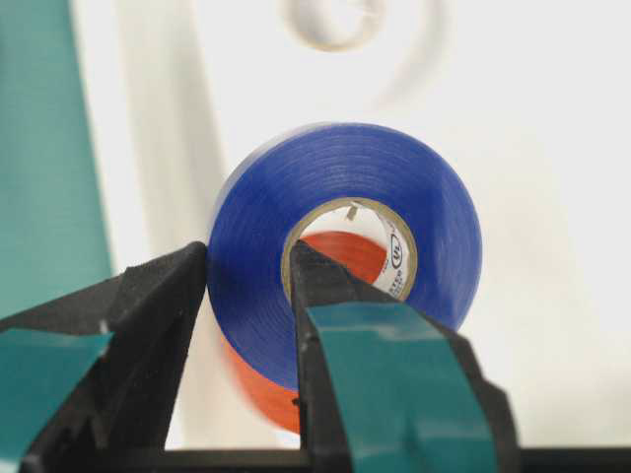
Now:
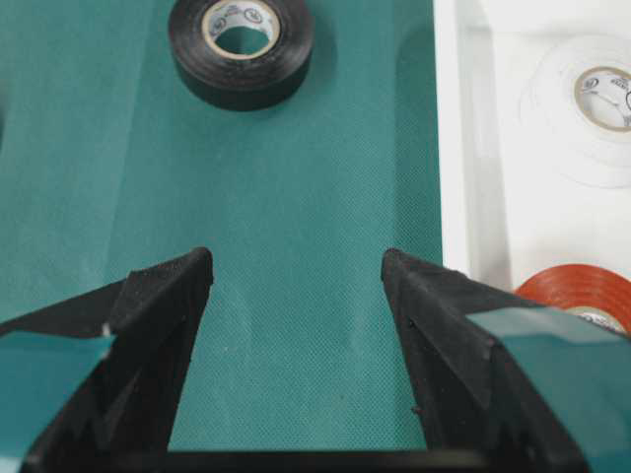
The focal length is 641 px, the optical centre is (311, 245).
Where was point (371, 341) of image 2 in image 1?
hidden
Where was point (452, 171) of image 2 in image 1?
[117, 177]
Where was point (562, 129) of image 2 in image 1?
[277, 53]
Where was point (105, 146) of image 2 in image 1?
out of view
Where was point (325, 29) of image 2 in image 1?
out of view
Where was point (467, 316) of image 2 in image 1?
on the gripper
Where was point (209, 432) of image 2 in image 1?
out of view
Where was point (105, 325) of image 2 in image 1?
on the gripper
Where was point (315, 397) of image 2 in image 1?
hidden
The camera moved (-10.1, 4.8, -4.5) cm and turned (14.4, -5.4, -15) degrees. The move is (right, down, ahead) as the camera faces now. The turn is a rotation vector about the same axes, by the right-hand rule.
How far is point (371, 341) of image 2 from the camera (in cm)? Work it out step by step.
In image 1: hidden, so can't triangulate
Depth by eye ≈ 27.6 cm
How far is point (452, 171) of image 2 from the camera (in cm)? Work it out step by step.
In image 1: (117, 177)
Lens distortion: small
With the camera's turn undone = (117, 177) rotated by (-14.4, 5.4, 15) degrees = (184, 298)
Shift in x = 184 - 452 = -268 px
Pixels from centre = 184 - 311 = -127 px
Depth = (focal length · move right - pixels from centre · move ahead) / shift = (641 · (-10.1) - (-127) · (-4.5)) / (-268) = (-6474.1 - 571.5) / (-268) = -7045.6 / (-268) = 26.3 cm
